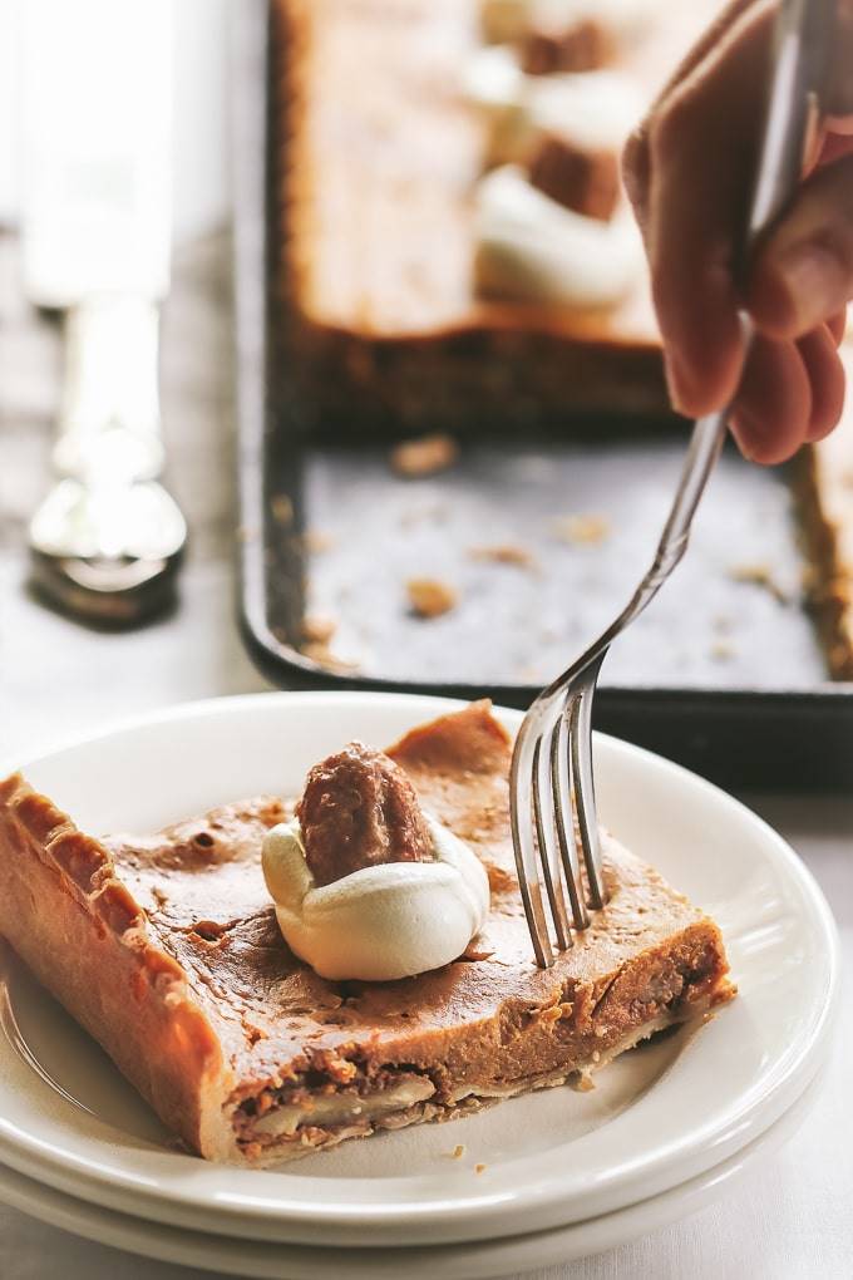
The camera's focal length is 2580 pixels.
camera range to the whipped cream dollop located at (376, 909) (inches): 16
the fork tine located at (527, 846) camera depth (inches): 17
point (793, 951) ↔ the candied pecan located at (359, 815) distance (inches): 3
distance camera to point (183, 778) (inches): 19
more remote of point (696, 748) and point (703, 993): point (696, 748)
camera depth of the candied pecan located at (359, 815) (inches): 17
point (793, 951) depth from viewpoint (inches): 17
